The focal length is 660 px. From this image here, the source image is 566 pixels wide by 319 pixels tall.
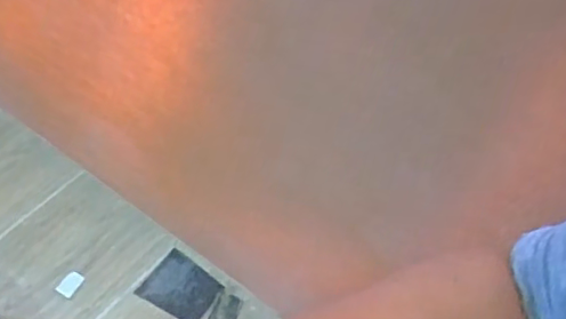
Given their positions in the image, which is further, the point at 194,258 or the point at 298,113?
the point at 194,258

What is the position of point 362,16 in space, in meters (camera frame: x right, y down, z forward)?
(0.067, -0.126, 0.619)

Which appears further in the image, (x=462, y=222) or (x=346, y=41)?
(x=462, y=222)

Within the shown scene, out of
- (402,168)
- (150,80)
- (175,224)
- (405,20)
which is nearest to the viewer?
(405,20)

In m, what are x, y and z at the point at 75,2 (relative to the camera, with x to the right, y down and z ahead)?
(-0.262, -0.200, 0.816)

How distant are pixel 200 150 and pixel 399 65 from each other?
0.885 ft

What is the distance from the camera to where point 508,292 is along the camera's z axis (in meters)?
0.356

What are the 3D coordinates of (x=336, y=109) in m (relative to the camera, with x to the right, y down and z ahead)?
(0.049, -0.048, 0.670)

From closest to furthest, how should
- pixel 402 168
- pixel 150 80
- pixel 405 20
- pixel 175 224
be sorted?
pixel 405 20
pixel 402 168
pixel 150 80
pixel 175 224

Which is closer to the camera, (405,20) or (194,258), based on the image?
(405,20)

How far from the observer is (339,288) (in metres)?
0.827

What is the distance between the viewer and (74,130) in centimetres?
96.6

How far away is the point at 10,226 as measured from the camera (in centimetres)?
92.0

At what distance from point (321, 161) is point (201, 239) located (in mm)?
281

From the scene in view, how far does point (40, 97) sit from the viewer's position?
994 mm

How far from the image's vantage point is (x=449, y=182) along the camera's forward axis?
68.0 cm

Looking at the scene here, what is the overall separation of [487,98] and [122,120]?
1.598 feet

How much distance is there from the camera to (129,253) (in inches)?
37.27

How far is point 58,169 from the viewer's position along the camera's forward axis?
1006mm

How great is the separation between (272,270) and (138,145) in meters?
0.246

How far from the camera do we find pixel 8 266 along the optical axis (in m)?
0.895

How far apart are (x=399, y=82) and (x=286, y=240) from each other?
0.263m

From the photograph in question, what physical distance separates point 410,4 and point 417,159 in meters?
0.156
